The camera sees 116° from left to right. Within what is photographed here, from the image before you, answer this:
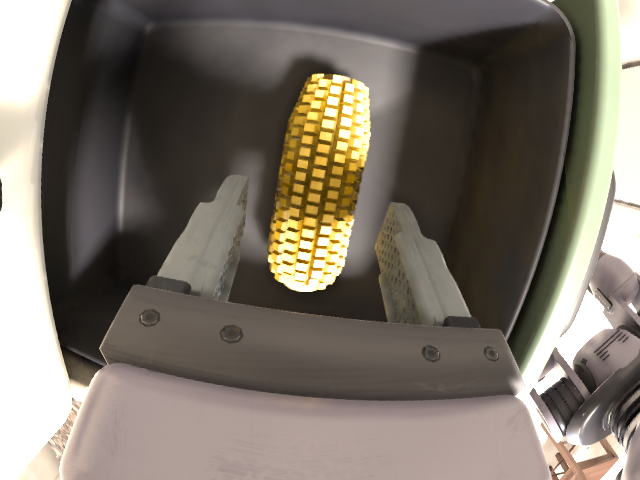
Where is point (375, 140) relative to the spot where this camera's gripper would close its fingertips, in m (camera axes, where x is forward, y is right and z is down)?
(0.036, 0.037, -0.049)

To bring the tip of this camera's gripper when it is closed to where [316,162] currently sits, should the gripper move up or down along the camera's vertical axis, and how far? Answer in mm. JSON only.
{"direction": "up", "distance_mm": 25}

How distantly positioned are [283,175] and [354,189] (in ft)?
0.131

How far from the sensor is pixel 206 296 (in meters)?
0.082

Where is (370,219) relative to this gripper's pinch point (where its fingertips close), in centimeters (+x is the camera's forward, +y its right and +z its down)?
(4.9, 3.5, 0.0)

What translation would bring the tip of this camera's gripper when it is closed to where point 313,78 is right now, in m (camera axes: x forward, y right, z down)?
(-0.002, -0.001, -0.072)

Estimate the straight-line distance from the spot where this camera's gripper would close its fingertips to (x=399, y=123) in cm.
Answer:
8.6

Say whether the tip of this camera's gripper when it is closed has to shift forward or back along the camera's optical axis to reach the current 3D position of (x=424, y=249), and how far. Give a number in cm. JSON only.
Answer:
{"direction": "back", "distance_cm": 3.6}

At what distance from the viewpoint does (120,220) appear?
0.694ft

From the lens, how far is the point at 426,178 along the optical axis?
193 mm

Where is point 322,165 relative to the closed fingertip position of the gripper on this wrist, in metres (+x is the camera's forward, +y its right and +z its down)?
(0.000, 0.003, -0.024)

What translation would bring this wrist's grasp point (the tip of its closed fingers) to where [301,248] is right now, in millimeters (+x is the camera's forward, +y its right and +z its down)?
(14, -8, 17)

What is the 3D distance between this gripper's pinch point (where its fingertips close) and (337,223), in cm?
1.6

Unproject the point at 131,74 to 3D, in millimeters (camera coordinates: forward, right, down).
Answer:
(179, -136, -120)

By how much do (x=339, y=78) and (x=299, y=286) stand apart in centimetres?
11.3

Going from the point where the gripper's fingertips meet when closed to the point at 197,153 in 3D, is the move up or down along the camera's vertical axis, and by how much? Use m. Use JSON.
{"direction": "up", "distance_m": 0.045}

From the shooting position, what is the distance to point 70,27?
4.24 inches

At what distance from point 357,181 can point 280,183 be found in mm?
41

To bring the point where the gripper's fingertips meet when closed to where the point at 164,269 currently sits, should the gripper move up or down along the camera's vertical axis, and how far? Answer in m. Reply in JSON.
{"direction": "down", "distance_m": 0.021}

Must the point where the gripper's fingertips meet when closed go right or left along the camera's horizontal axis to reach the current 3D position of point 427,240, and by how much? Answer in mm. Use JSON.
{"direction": "right", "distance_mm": 46}
